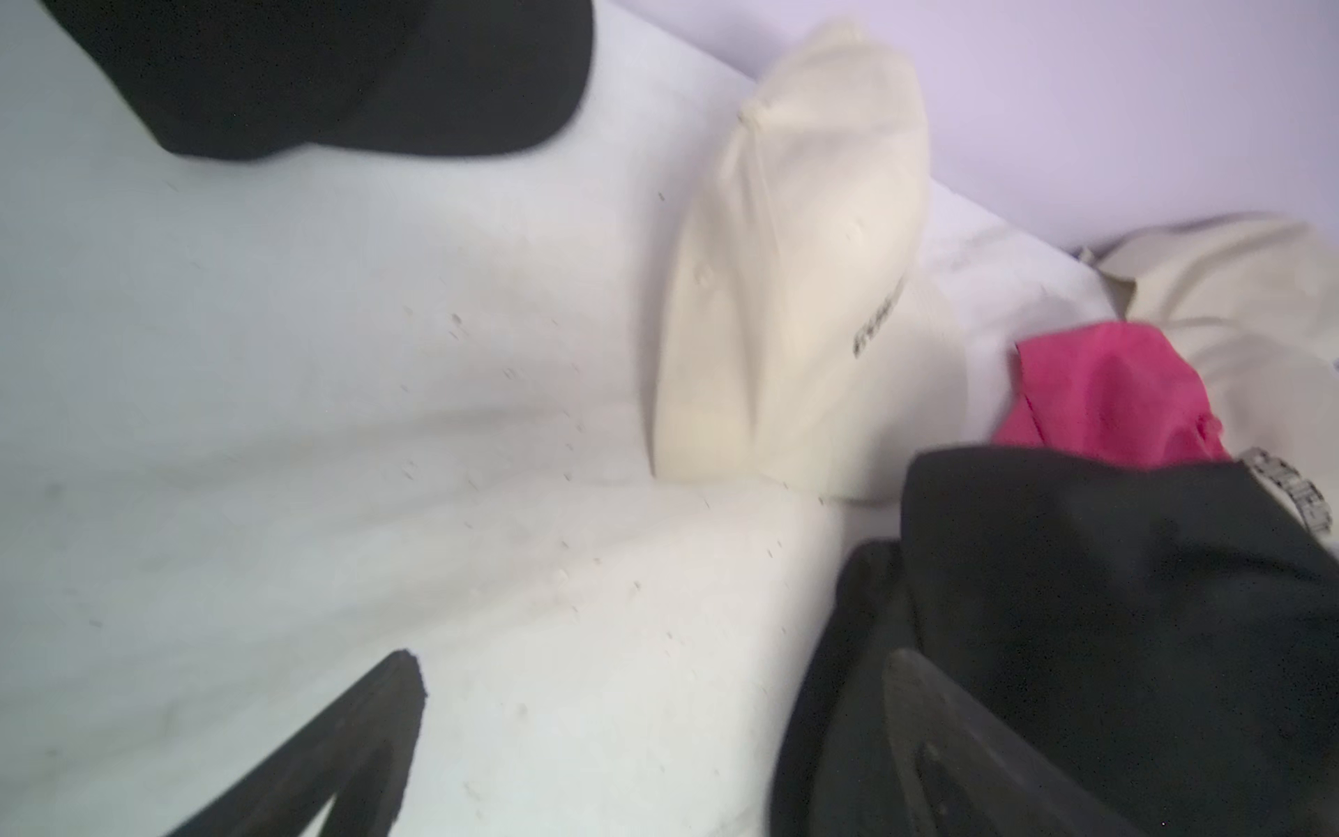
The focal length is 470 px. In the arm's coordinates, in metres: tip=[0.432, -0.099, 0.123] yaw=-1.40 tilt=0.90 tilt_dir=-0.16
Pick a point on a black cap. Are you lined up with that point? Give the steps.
Black cap: pixel (244, 79)
Spot straight below the gripper: (561, 641)
Offset right in the image ≈ -0.134 m
Offset up in the image ≈ 0.177 m
Image right, in the arm's axes = (cos(yaw), sin(yaw)) = (cos(-1.40), sin(-1.40)) = (0.170, -0.985)
Image up, in the arm's axes = (-sin(yaw), cos(yaw)) = (0.985, 0.170)
Move = offset right * image right + offset up * image up = -0.134 * (0.170, -0.985) + 0.177 * (0.985, 0.170) = (0.152, 0.162) m
Target = tip + move = (0.432, -0.099) + (0.152, 0.162) = (0.584, 0.063) m
Length of the move = sqrt(0.152^2 + 0.162^2) = 0.222 m
Lined up (within 0.02 m)? 0.222 >= 0.02, so no
